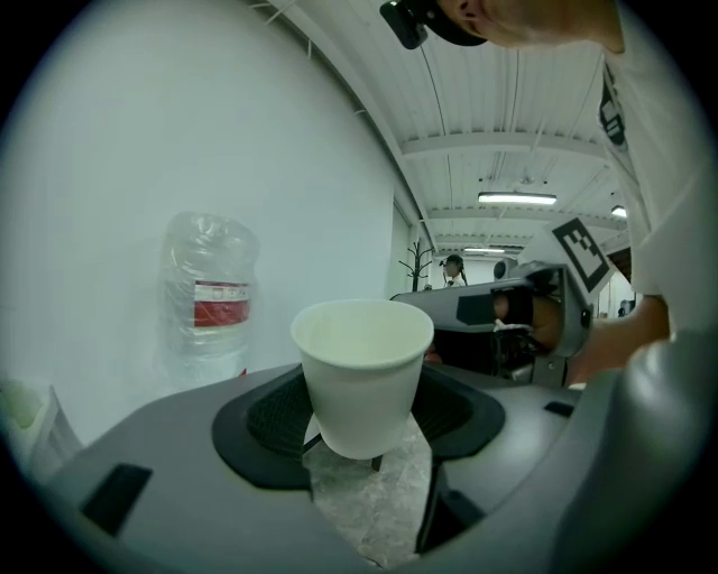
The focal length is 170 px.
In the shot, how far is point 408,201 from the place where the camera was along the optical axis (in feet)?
8.332

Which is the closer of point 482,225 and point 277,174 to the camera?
point 277,174

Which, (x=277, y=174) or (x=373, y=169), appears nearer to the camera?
(x=277, y=174)

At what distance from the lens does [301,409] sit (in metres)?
0.071

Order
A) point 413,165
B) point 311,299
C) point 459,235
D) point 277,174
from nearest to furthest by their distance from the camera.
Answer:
point 277,174
point 311,299
point 413,165
point 459,235

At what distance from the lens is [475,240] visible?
3.899 metres

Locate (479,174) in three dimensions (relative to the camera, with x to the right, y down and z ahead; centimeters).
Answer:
(167.9, -156.4, 183.3)

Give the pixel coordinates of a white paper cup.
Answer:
(361, 363)

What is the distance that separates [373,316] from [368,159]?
5.747 feet

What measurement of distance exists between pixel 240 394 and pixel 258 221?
2.415 feet

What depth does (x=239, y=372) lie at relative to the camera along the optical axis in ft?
1.237

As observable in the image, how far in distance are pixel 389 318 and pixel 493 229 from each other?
15.472 feet

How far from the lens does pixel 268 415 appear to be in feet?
0.165

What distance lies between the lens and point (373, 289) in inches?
63.04

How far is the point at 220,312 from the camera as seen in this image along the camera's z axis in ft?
1.019

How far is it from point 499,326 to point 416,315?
0.195ft

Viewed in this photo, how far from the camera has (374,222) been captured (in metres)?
1.536

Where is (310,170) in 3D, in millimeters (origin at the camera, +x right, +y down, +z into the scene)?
(-274, -630, 808)

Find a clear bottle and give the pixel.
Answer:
(208, 294)
